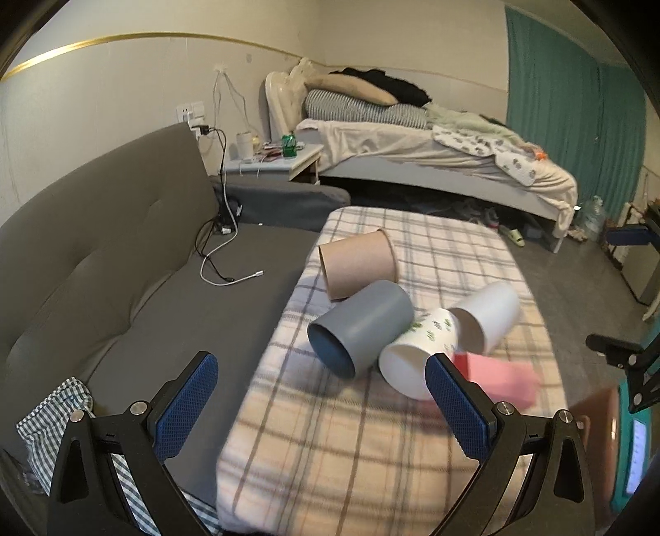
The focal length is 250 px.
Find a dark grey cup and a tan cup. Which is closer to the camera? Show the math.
Dark grey cup: pixel (349, 337), depth ~ 21.9 cm
Tan cup: pixel (356, 261), depth ~ 29.9 cm
Comparison: 21.9 < 29.9
Closer to the camera: dark grey cup
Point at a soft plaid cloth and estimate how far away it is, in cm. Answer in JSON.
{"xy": [321, 454], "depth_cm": 19.3}
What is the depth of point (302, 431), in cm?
21.1
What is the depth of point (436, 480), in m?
0.161
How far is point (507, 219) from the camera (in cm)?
150.1
